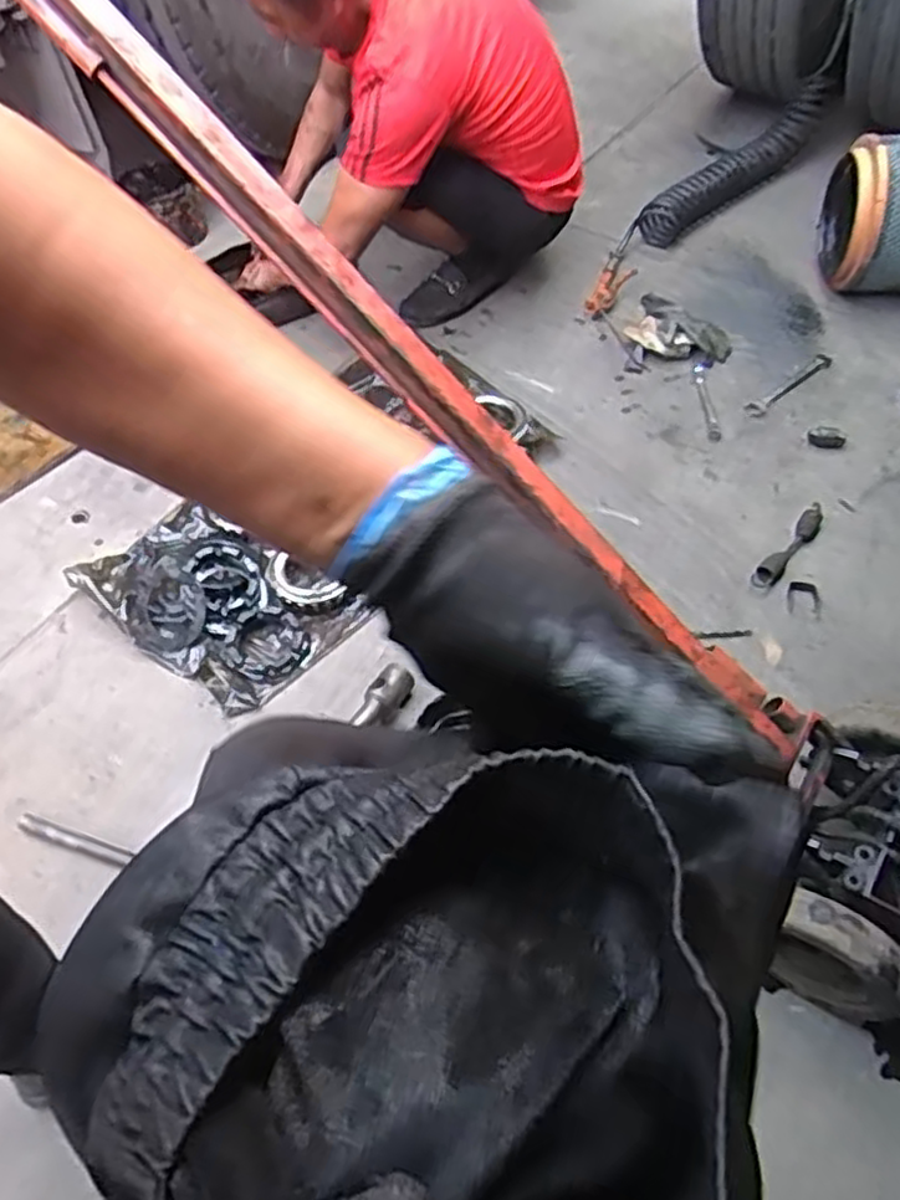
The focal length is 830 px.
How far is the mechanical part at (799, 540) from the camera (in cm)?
129.8
